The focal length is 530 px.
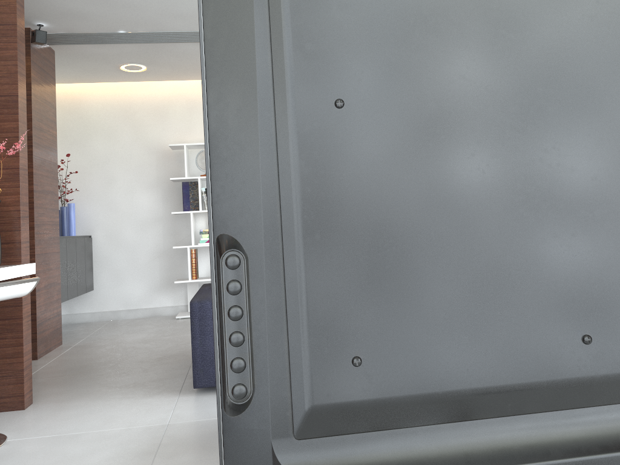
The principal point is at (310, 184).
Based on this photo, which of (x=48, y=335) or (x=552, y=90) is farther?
(x=48, y=335)

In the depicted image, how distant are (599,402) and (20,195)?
3.04 metres

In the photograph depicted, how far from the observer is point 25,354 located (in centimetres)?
285

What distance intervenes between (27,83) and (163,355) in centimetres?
233

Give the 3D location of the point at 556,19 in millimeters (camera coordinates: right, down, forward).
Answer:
(222, -149, 483)

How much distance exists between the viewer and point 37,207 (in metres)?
4.15

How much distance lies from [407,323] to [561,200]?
0.57 ft

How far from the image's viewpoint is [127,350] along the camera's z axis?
4141mm

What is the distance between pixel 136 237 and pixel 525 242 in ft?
18.9

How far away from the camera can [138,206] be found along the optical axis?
584 cm

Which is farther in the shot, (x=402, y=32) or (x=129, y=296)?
(x=129, y=296)

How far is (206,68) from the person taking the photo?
469 mm

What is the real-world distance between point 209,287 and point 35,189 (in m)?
1.70

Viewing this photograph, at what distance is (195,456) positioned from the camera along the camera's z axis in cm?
209

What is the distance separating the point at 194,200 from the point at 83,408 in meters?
3.08

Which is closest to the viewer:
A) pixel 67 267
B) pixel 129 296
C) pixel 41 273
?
pixel 41 273

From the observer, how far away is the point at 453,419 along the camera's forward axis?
45 centimetres

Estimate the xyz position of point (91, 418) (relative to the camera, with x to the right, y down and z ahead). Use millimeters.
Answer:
(-1067, 1140, 2607)

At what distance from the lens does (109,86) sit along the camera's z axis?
5.91 m

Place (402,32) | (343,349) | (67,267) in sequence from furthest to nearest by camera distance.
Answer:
(67,267) → (402,32) → (343,349)

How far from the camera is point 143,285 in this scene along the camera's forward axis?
18.9 ft

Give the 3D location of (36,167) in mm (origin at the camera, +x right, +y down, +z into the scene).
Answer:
(-2133, -135, 4173)

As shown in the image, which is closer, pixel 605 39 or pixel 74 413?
pixel 605 39
